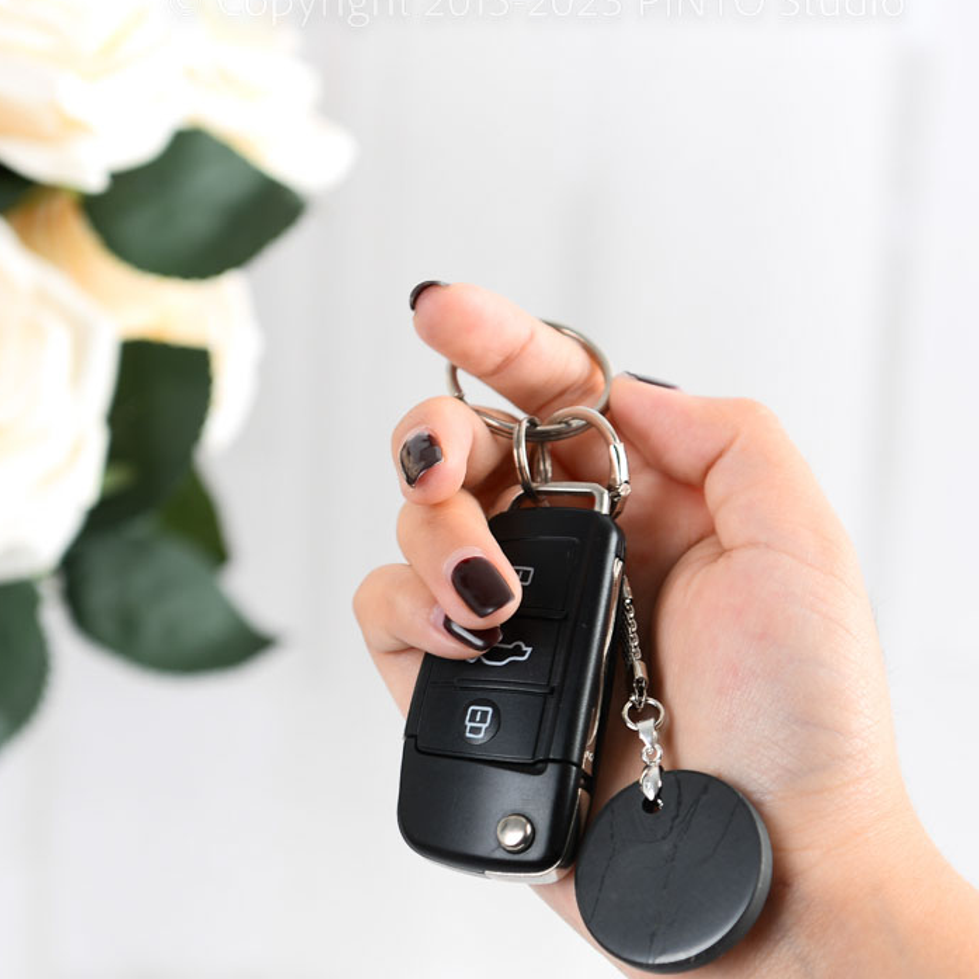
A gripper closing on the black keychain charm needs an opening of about 36 millimeters.
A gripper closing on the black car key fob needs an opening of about 37 millimeters.
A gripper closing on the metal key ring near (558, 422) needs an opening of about 28 millimeters.
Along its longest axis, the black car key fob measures 78 millimeters.
